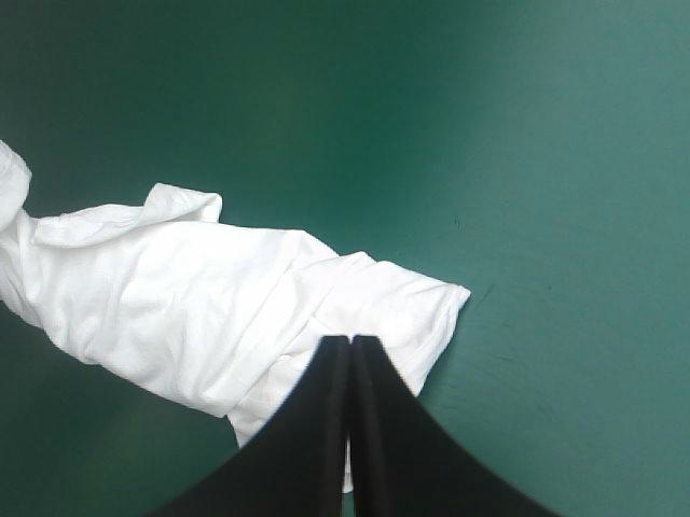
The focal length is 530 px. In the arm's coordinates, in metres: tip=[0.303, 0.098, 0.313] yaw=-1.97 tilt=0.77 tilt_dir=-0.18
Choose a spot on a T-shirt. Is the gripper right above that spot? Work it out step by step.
T-shirt: pixel (193, 301)
Spot straight below the gripper: (420, 424)
Error right in the image ~ -0.160 m
Error up in the image ~ 0.083 m
Image right, in the arm's axes = (cos(yaw), sin(yaw)) = (cos(-1.97), sin(-1.97)) = (-0.389, -0.921)
Image up, in the arm's axes = (-sin(yaw), cos(yaw)) = (0.921, -0.389)
Move = error right * image right + error up * image up = -0.160 * (-0.389, -0.921) + 0.083 * (0.921, -0.389) = (0.139, 0.115) m
Goal = tip + move = (0.303, 0.098) + (0.139, 0.115) = (0.442, 0.213) m
Distance to move = sqrt(0.139**2 + 0.115**2) = 0.180 m
Lined up (within 0.02 m)? 0.180 >= 0.02, so no
